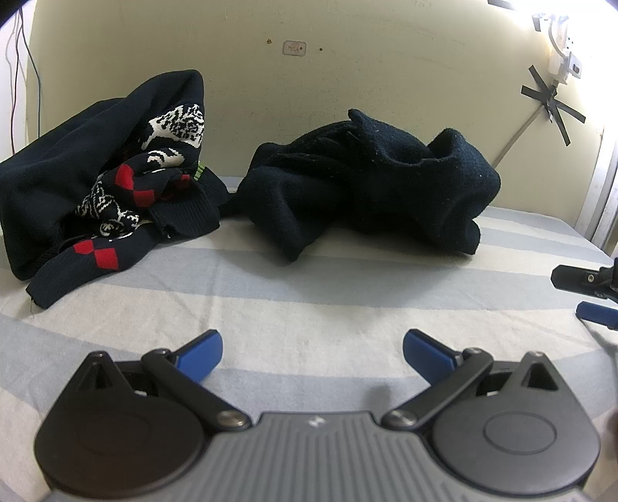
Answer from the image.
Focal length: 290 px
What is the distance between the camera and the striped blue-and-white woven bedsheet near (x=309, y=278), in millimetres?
Around 228 mm.
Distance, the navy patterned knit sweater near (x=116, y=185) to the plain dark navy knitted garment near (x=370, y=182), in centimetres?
Around 23.2 cm.
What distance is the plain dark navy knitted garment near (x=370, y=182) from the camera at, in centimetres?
Around 25.1 cm.
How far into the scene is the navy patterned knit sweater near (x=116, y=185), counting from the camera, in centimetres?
Around 20.8 cm.
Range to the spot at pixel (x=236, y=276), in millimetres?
Around 221 mm.
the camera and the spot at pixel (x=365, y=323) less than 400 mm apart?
Yes.
